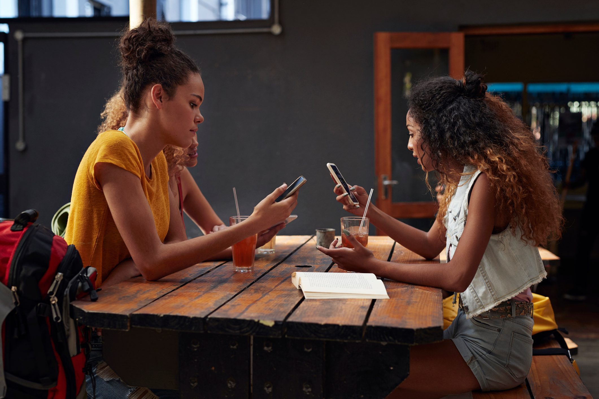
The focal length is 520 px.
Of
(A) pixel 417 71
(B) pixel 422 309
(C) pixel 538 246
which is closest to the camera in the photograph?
(B) pixel 422 309

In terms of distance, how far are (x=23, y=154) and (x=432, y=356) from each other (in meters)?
4.29

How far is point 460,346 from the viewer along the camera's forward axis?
1.50 m

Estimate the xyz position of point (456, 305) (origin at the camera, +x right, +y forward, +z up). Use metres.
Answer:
(0.61, 2.02, -0.41)

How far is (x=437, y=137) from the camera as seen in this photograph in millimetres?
1681

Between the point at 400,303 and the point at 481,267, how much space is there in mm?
376

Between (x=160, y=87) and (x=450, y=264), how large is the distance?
1092 millimetres

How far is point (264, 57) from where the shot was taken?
4324mm

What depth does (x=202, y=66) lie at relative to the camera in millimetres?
4379

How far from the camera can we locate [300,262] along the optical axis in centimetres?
195

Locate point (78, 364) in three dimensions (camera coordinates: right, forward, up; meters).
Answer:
(-0.56, 1.32, -0.42)

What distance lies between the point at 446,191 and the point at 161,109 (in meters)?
1.03

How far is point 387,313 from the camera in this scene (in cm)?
123

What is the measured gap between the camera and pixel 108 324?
1222mm

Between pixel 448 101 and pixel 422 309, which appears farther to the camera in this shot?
pixel 448 101

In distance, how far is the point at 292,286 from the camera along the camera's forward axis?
1517 mm

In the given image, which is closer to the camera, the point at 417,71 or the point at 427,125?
the point at 427,125

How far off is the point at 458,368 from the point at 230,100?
3.38m

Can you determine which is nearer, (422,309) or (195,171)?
(422,309)

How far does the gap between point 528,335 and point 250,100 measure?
3.30m

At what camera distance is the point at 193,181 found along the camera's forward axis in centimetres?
252

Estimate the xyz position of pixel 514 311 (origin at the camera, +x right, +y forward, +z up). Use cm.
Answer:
(63, 152, -33)

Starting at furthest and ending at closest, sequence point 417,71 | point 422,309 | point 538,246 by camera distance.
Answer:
point 417,71 → point 538,246 → point 422,309
